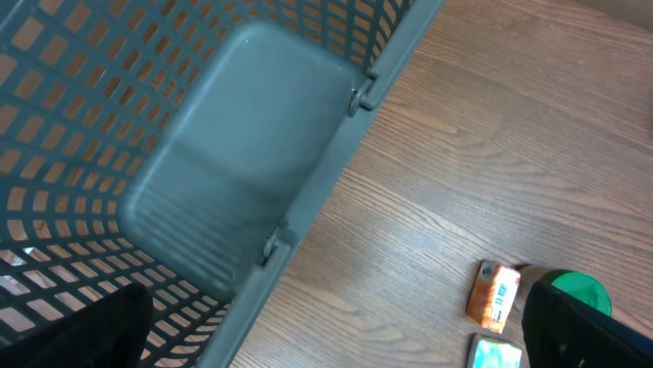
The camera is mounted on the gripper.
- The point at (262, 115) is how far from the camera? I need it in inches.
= 18.2
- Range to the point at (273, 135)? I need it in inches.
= 18.0
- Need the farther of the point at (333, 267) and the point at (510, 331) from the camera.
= point at (333, 267)
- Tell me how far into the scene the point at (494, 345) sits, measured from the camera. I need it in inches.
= 15.9
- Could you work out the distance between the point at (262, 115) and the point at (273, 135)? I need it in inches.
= 1.3
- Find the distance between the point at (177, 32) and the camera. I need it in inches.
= 15.2
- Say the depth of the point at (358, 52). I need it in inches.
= 16.9
